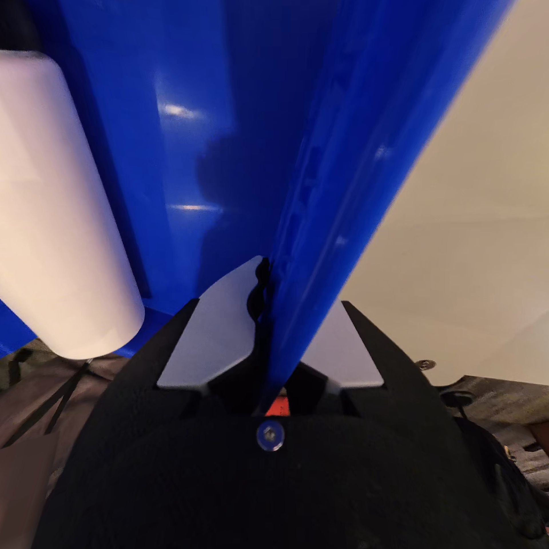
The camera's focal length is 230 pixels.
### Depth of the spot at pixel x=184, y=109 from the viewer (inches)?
4.6 inches.

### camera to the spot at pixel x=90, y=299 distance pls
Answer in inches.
6.3 inches.

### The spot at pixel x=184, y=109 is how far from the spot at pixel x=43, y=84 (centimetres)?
5.5 centimetres.

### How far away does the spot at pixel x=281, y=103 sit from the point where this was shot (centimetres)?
10.6 centimetres.

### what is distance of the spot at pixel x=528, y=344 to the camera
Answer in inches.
13.3 inches.

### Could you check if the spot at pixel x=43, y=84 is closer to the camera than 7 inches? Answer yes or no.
Yes.

